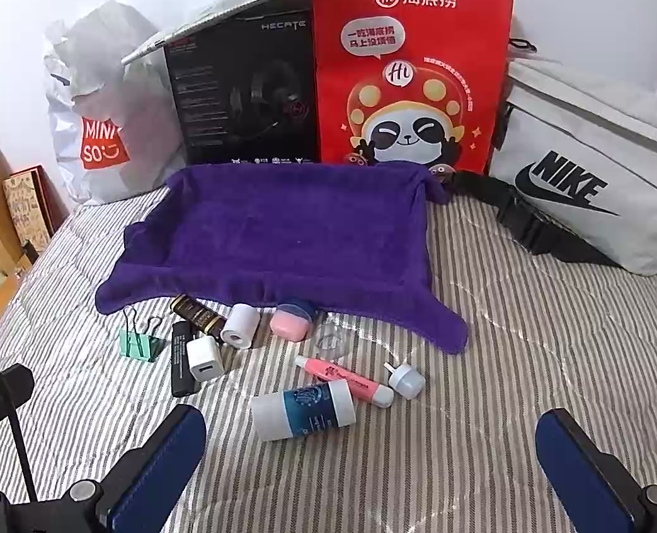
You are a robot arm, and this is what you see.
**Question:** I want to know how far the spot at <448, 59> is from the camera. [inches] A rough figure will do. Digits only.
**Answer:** 16

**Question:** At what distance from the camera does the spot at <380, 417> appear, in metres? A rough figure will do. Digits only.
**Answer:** 0.29

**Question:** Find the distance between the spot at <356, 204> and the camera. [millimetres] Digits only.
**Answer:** 475

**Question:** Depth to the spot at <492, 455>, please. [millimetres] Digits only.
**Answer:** 252

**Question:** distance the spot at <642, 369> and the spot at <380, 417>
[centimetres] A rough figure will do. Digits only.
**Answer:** 27

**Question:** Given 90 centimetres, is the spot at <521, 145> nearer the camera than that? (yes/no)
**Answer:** Yes

